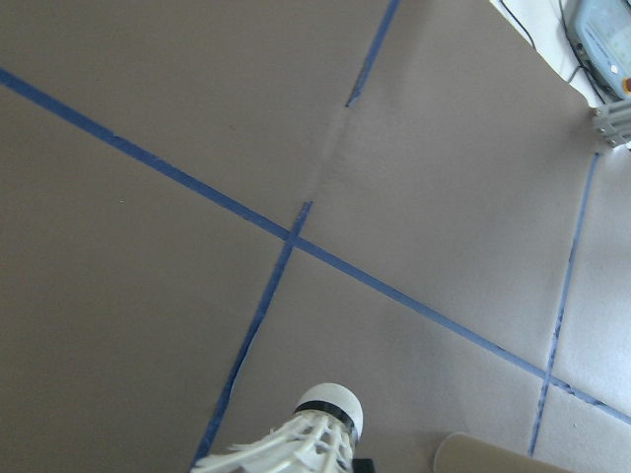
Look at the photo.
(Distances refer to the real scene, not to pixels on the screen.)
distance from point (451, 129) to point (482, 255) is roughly 137 millimeters
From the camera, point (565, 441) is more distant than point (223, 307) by 216 millimeters.
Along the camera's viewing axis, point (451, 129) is 478 millimeters out.
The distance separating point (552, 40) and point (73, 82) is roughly 571 millimeters.
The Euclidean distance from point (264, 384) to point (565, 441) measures 417 millimeters.
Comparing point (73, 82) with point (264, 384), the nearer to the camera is point (73, 82).
